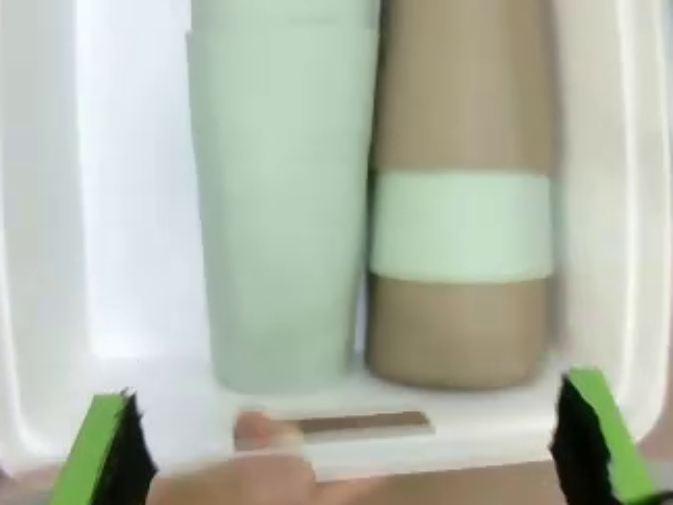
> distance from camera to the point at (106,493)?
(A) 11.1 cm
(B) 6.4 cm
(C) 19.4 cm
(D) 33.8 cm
A
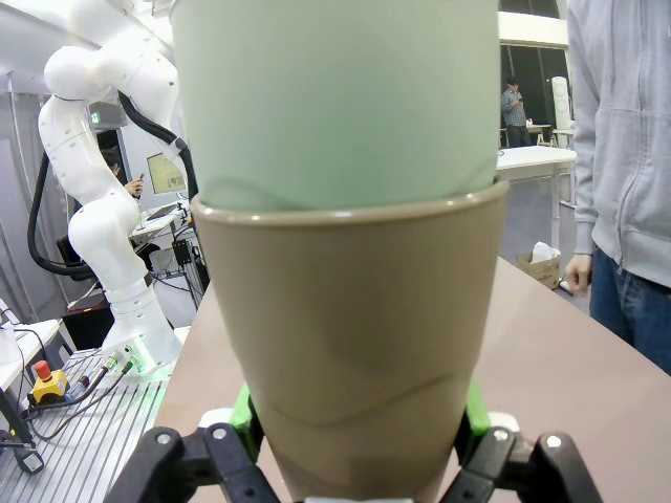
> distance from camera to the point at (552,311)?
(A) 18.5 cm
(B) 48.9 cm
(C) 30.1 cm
B
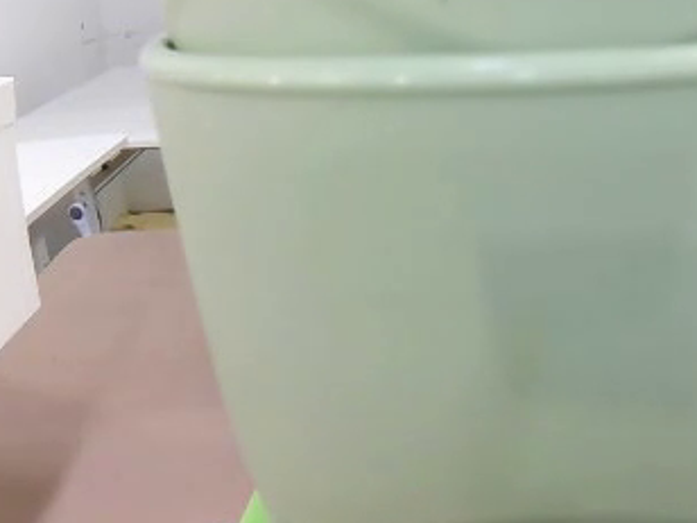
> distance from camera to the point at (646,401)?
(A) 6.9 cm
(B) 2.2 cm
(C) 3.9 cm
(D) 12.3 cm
A
